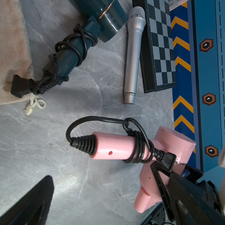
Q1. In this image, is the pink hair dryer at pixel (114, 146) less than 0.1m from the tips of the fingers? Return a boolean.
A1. True

